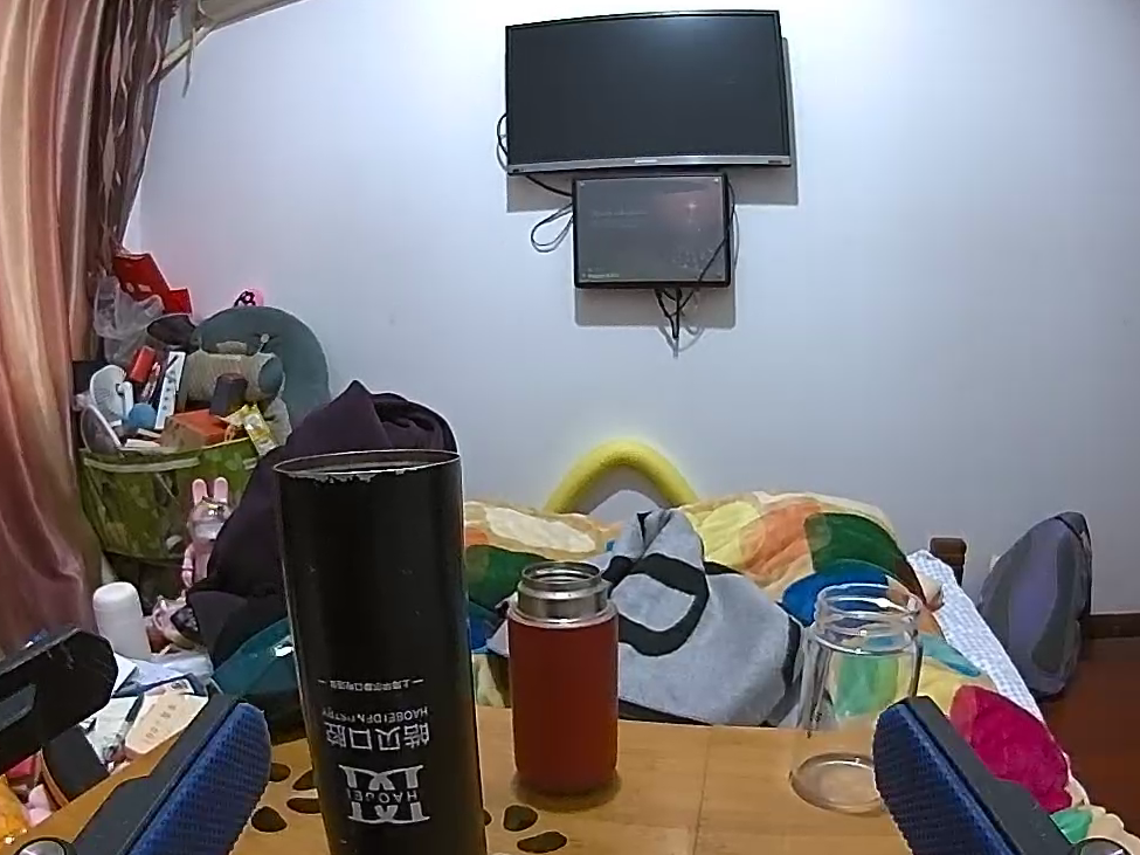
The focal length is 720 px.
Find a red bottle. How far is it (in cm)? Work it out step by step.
Position in the image: (565, 632)
Opposite edges: (510, 678), (617, 677)
Apparent size = √((617 − 510)² + (678 − 677)²) = 107 px
True size ≈ 5.8 cm
Depth = focal length × true size / apparent size = 720 × 5.8 / 107 = 39.0 cm
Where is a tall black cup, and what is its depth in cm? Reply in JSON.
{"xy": [370, 525], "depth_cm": 20.9}
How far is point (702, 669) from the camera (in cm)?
63.0
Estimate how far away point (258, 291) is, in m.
2.04
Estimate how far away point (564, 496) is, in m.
1.99
